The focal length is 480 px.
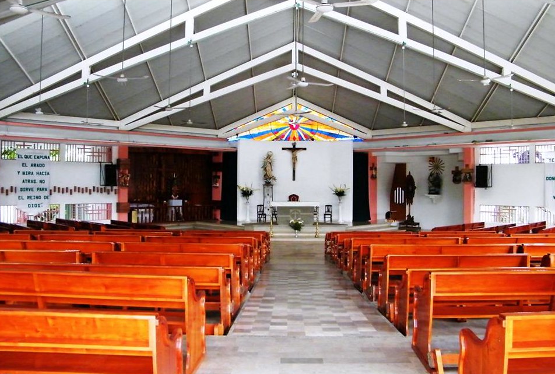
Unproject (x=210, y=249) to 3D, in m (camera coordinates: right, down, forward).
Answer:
(-0.85, 0.79, 6.03)

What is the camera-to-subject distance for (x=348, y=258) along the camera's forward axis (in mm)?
7589

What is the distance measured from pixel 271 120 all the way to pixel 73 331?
16700mm

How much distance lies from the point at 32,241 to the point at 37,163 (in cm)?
857

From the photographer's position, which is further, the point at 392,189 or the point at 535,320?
the point at 392,189

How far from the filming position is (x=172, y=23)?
11081mm

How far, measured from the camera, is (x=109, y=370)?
2.77m

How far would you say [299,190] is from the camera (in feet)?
61.8

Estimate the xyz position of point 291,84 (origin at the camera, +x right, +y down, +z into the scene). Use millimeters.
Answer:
(488, -3626, 17038)

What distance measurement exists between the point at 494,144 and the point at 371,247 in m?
10.8

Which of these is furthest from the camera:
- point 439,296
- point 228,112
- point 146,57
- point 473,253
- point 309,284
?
point 228,112

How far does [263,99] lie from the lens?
58.7ft

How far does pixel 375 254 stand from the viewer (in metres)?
6.02

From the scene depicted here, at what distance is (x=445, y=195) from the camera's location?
18622 mm

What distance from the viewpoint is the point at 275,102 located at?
60.5 feet

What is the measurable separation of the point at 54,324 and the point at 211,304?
94.3 inches

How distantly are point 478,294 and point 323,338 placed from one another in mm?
1333

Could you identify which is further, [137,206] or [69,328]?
[137,206]

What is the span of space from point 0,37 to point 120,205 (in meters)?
7.76

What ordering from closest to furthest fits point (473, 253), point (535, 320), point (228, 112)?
point (535, 320) → point (473, 253) → point (228, 112)

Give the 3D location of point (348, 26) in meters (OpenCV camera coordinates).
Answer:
(1.89, -4.28, 12.81)

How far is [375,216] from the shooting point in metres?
19.4

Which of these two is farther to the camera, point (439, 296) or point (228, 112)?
point (228, 112)
